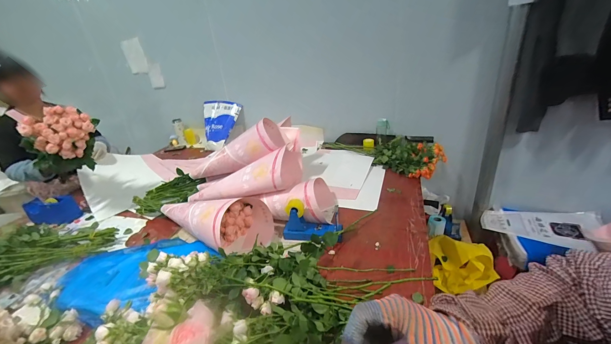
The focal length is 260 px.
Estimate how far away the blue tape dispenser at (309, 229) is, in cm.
90.8
